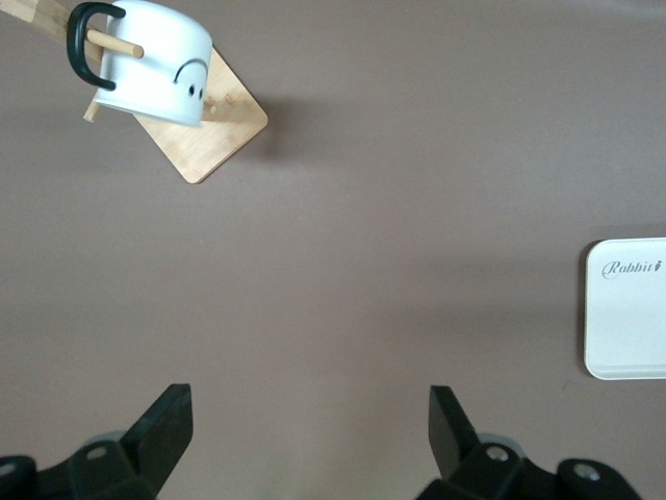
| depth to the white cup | 33.3cm |
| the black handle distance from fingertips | 32.8cm |
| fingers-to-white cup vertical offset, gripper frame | 18.7cm up |
